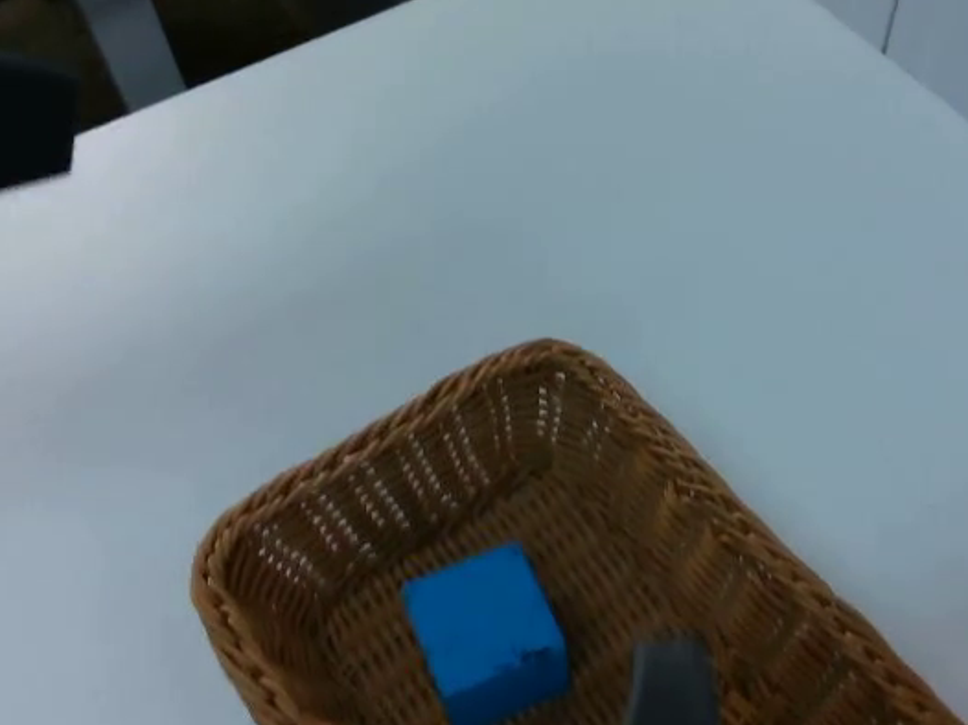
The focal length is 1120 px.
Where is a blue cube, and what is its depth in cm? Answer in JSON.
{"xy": [484, 626], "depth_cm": 42.1}
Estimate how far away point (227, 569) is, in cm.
43.8
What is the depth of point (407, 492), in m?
0.485
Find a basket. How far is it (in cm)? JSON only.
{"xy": [534, 448], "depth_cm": 50.9}
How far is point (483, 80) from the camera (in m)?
0.683
